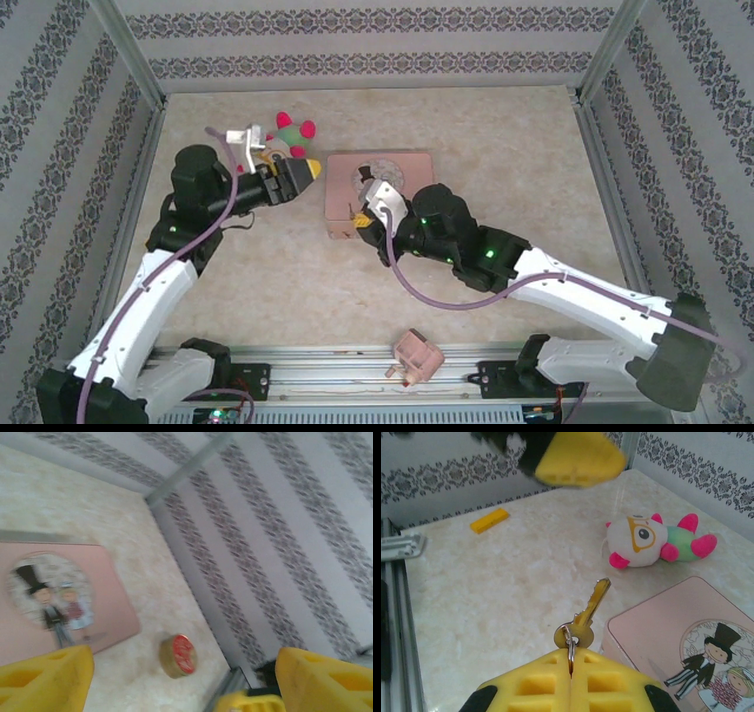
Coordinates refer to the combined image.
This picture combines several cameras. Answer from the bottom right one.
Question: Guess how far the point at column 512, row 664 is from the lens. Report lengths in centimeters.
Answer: Roughly 33.7 cm.

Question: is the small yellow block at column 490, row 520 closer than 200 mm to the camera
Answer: No

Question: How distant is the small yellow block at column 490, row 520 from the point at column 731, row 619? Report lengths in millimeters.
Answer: Somewhere around 502 mm.

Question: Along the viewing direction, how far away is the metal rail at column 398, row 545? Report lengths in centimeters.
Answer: Roughly 46.5 cm.

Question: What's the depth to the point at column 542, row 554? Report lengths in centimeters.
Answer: Approximately 48.9 cm.

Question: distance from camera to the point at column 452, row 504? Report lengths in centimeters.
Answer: Maybe 61.3 cm.

